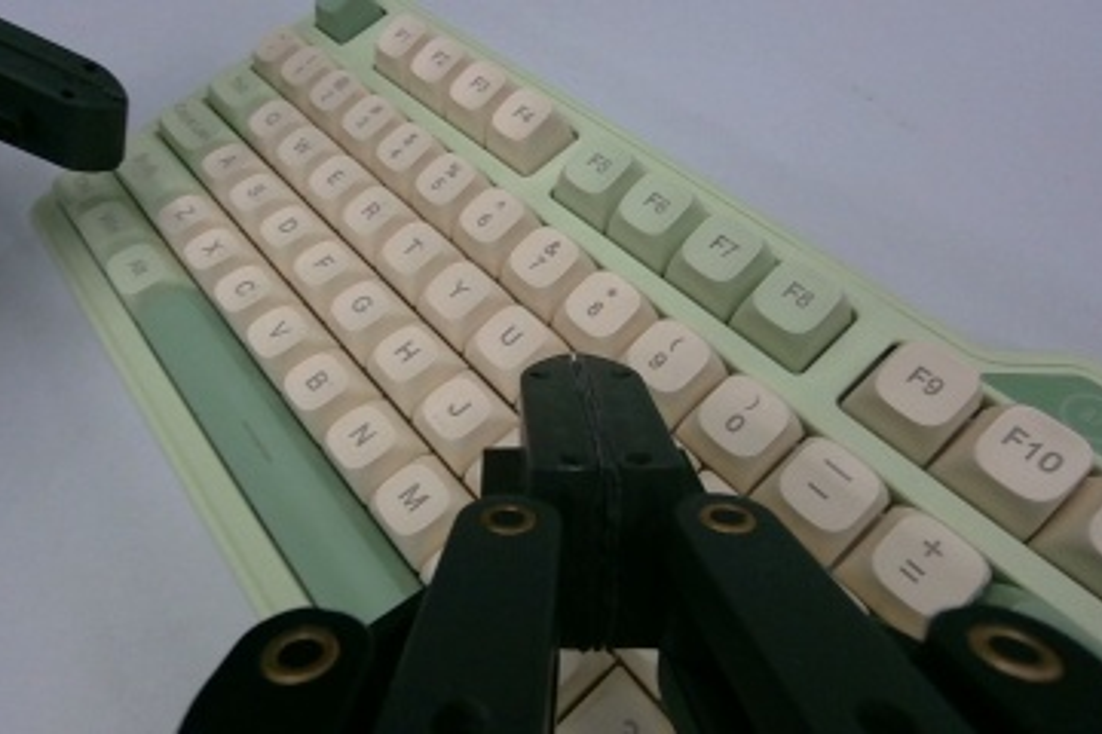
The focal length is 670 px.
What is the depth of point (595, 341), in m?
0.14
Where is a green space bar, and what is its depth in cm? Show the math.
Position in the image: (353, 573)
Edges: (232, 473), (298, 424)
Span in the image = sqrt((298 - 232)**2 + (473 - 424)**2) = 82 px
Actual span ~ 1.7 cm
Distance = focal length * actual span / span in the image = 670 * 1.7 / 82 = 13.9 cm
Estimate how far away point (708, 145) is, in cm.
21.3
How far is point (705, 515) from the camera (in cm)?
6.8
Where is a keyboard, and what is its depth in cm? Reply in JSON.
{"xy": [374, 227], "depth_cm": 17.2}
